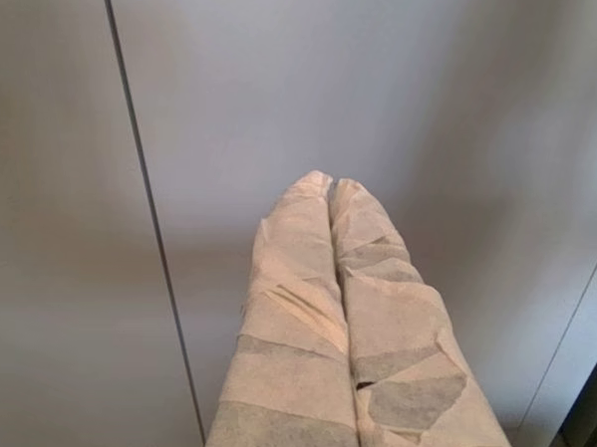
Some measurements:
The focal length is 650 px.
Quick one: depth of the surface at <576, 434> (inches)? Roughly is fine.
41
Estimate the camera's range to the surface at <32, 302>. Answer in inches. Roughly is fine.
26
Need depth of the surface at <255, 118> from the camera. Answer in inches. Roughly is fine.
21
